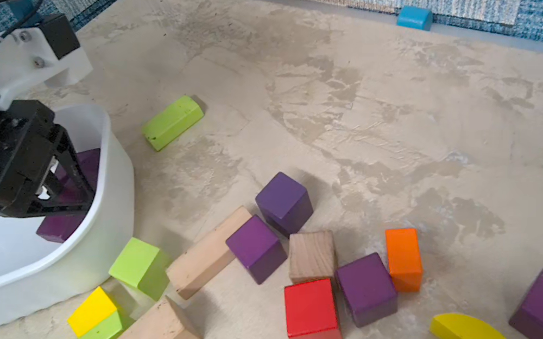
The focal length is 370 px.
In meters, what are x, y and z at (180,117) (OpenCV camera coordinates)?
(-0.092, -0.049, 0.386)

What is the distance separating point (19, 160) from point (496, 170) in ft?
1.102

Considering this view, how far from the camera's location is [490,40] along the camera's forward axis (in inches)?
14.02

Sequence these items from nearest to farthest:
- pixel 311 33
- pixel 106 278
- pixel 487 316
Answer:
pixel 487 316 → pixel 106 278 → pixel 311 33

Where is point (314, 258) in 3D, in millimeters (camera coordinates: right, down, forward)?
(29, 55, 240)

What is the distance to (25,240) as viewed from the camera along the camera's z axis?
362mm

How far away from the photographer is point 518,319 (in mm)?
200

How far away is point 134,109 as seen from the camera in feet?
1.450

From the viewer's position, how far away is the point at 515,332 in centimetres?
20.9

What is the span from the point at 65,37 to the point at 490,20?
0.409 meters

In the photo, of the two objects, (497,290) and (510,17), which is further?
(510,17)

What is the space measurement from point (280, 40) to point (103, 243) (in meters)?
0.290

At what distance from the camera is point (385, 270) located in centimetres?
22.3

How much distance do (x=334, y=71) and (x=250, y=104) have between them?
9.5 centimetres

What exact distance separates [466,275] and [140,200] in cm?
28.3

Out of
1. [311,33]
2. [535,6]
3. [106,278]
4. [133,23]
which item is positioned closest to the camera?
[106,278]

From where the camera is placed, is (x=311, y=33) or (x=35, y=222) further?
(x=311, y=33)

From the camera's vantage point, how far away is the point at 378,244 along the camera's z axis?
0.866 feet

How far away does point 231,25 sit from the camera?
0.495m

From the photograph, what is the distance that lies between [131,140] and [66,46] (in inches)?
4.87

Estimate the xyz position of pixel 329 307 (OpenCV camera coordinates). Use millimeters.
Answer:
(36, 78, 218)

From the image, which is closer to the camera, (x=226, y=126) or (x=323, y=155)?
(x=323, y=155)

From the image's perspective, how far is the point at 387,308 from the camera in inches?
8.77
